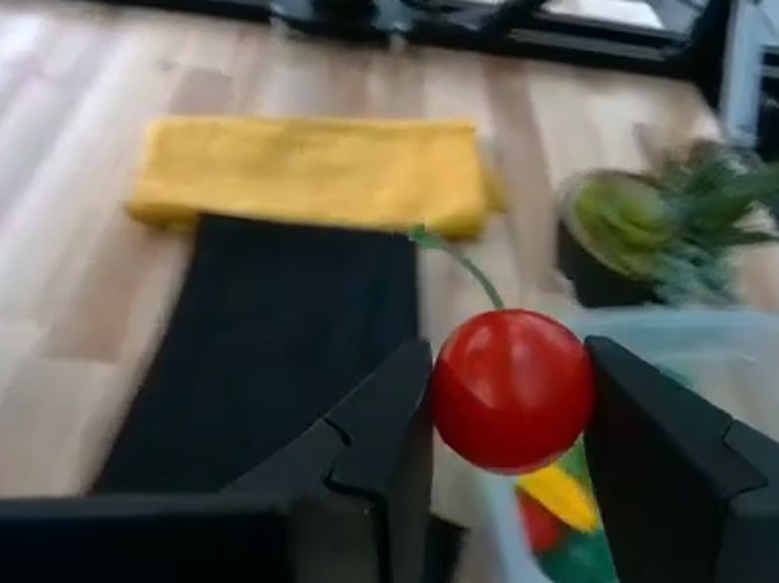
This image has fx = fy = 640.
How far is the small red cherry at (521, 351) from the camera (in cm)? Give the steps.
True span ≈ 2.2 cm
Endpoints: (437, 357), (583, 347)
Apparent span = √((583 − 437)² + (357 − 347)²) = 146 px
Depth = focal length × true span ÷ apparent span = 640 × 2.2 ÷ 146 = 9.6 cm
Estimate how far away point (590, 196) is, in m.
0.370
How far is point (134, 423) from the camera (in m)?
0.302
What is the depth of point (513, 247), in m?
0.441
